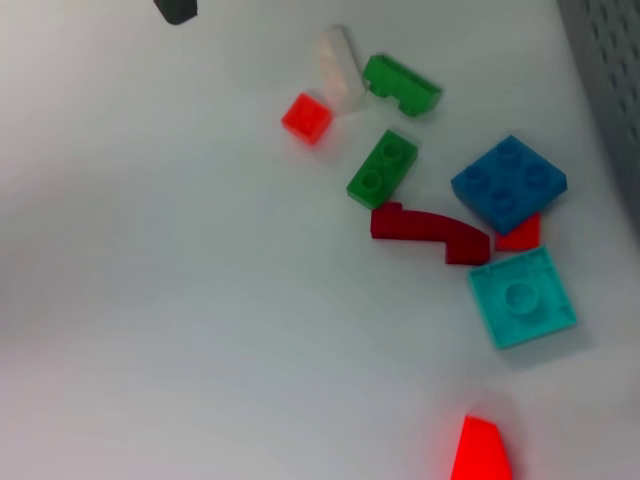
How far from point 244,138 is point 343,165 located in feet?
0.16

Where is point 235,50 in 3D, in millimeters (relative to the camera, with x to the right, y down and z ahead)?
(-42, -90, 285)

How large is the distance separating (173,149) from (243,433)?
0.13m

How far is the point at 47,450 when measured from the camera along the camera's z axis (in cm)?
25.7

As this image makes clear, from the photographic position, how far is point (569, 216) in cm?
25.1

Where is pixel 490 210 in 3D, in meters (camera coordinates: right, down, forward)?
(0.065, -0.013, 0.239)

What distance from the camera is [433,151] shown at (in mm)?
264

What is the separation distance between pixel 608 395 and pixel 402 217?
10.5 cm

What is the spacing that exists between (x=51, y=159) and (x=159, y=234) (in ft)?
0.22

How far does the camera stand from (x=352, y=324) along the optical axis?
0.25 metres

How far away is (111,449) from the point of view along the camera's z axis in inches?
9.99

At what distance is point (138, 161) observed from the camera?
28.0cm

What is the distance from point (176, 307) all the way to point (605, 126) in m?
0.19

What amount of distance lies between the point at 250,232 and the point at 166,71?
0.09 meters

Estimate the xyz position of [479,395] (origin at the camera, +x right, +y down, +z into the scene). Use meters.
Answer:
(0.061, 0.060, 0.242)

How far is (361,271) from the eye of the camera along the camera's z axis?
25.7cm

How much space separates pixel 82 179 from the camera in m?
0.28

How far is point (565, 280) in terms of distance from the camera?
246 mm
